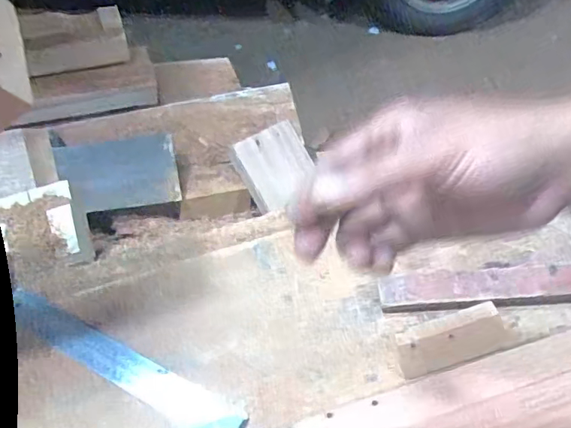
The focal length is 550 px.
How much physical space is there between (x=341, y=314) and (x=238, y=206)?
0.326 m

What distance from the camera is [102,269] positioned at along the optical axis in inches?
25.84

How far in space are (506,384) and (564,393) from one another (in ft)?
0.153

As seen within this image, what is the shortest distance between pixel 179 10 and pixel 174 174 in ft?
5.146

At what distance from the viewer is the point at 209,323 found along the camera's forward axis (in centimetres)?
59.7

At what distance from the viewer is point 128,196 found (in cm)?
78.0

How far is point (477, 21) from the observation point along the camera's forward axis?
2.207m

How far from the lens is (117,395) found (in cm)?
55.7

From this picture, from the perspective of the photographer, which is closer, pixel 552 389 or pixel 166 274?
pixel 552 389

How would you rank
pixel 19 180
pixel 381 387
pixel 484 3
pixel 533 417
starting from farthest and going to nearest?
pixel 484 3, pixel 19 180, pixel 381 387, pixel 533 417

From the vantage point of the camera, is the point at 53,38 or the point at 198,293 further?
the point at 53,38

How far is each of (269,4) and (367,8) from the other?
14.80 inches

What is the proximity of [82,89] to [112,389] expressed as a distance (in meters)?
0.517

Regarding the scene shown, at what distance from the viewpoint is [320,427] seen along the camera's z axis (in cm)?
47.1

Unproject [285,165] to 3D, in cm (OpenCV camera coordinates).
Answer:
(0.1, -7.4, 83.8)

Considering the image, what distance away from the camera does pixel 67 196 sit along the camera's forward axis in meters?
0.679

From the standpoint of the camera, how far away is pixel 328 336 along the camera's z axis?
57.4 cm

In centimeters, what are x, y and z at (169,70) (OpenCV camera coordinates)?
(-21.0, -26.0, 98.9)

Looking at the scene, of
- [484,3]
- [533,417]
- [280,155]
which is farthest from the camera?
[484,3]

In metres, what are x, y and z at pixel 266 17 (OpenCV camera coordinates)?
(-0.075, -0.764, 2.121)

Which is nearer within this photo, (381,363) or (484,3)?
(381,363)

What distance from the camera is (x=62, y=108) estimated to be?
2.871ft

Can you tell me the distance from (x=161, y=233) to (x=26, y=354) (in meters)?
0.265
